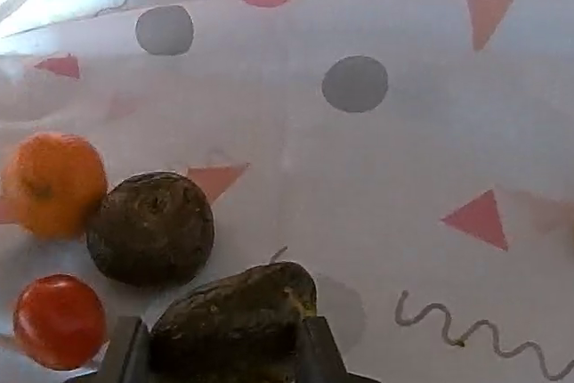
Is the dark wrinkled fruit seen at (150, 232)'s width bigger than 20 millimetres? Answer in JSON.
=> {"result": true}
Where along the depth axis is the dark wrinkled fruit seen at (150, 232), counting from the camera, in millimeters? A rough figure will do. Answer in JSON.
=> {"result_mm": 175}
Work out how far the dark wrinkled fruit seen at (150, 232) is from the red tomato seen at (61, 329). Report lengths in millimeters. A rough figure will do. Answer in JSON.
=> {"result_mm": 42}
